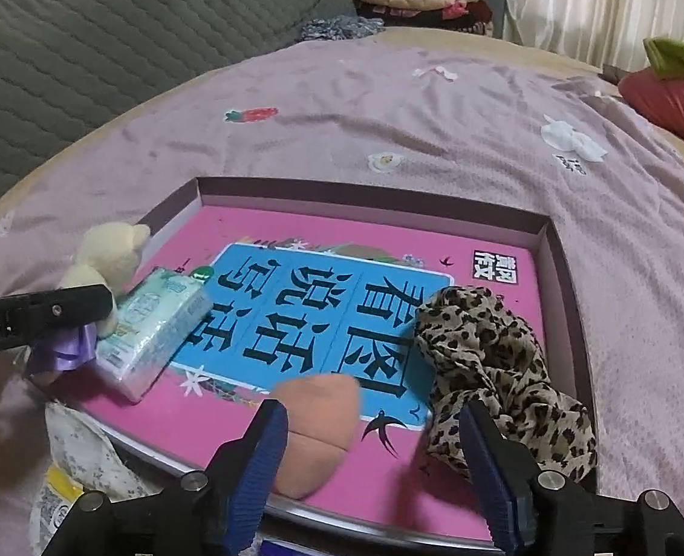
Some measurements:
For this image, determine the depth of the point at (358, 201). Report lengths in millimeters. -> About 285mm from the camera.
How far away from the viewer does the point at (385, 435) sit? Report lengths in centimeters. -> Estimated at 15.5cm.
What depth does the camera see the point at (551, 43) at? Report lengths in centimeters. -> The camera is 187.1cm from the point at (551, 43).
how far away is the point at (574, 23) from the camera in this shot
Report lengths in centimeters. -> I'd say 167.9cm.
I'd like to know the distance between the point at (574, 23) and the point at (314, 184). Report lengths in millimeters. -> Best guess: 2632mm.
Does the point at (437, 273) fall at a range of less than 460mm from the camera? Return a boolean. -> true
